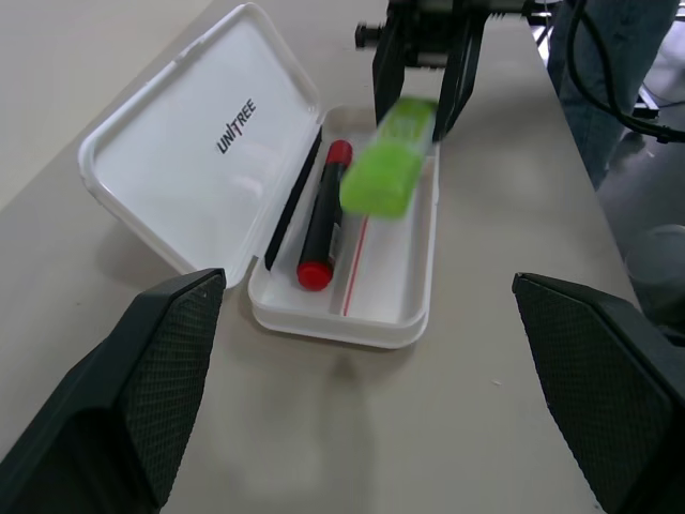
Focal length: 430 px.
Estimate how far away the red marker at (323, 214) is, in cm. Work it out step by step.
Actual size ≈ 1.7 cm
Endpoints: (312, 212), (341, 218)
Apparent size = √((341 − 312)² + (218 − 212)²) = 30 px
Distance from the camera = focal length × actual size ÷ apparent size = 430 × 1.7 ÷ 30 = 24.4 cm
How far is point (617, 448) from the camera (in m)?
0.066
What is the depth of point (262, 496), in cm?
15.7
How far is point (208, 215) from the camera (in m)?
0.209
